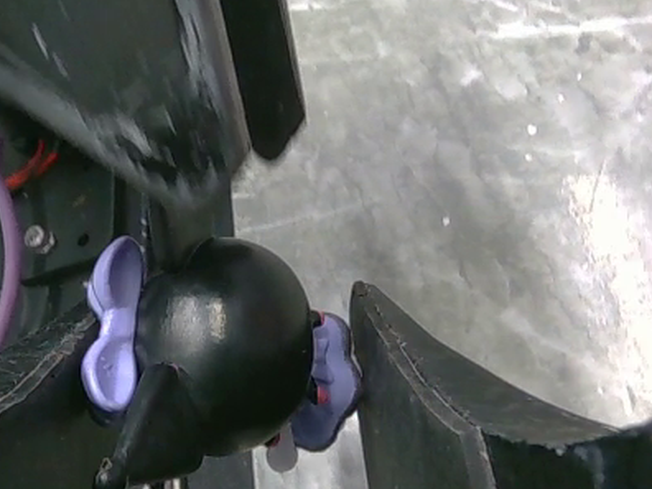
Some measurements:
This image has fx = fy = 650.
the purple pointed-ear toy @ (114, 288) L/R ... Left.
